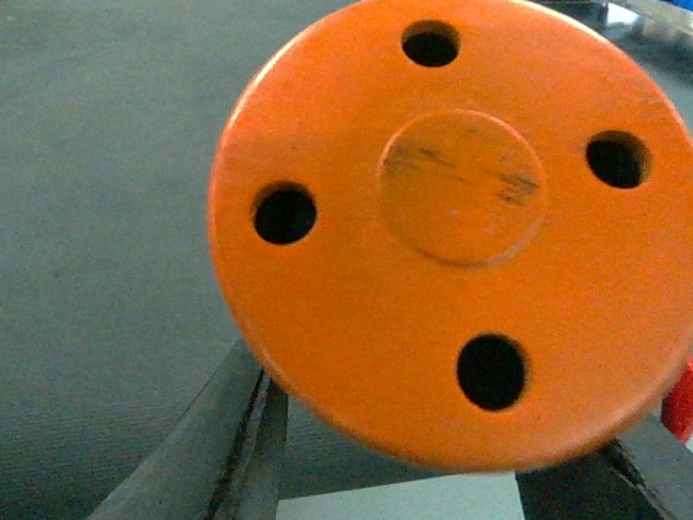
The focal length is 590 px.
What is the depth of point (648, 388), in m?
0.066
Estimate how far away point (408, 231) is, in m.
0.074
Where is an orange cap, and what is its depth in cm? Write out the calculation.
Pixel: (465, 233)
Edges: (232, 114), (692, 343)
Size in the image = √((692 − 232)² + (343 − 114)²) = 514 px
Actual size ≈ 6.2 cm
Depth = focal length × actual size ÷ size in the image = 590 × 6.2 ÷ 514 = 7.1 cm
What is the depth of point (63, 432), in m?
0.330
